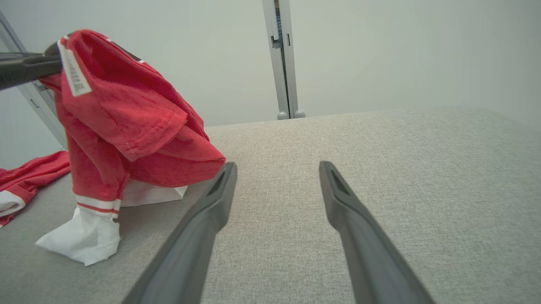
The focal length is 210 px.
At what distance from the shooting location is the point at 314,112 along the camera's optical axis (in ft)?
2.634

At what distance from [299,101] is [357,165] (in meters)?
0.542

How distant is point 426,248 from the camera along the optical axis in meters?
0.184

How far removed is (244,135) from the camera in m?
0.413

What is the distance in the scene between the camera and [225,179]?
0.094m

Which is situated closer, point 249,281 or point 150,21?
point 249,281

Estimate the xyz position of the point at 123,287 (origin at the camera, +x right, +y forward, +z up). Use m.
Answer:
(-0.145, 0.197, -0.134)

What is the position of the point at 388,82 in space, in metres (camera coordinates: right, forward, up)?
(0.408, 0.714, 0.241)

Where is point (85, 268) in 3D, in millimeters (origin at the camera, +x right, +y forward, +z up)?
(-206, 220, -130)

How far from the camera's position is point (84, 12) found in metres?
0.678

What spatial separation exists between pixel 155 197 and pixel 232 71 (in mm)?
589

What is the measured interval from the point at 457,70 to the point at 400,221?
2.473 ft

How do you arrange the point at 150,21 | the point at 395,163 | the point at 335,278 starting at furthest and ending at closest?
the point at 150,21
the point at 395,163
the point at 335,278

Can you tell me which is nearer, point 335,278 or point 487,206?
point 335,278

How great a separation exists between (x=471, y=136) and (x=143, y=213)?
48.5cm

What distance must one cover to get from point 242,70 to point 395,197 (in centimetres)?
66.1

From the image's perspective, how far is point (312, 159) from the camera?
0.308 m

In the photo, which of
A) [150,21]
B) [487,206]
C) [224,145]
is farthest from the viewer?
[150,21]

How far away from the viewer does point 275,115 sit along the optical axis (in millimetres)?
825

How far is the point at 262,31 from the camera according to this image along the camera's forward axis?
67.0cm

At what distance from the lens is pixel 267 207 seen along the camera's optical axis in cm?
24.6

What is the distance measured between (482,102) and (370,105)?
39.2 cm
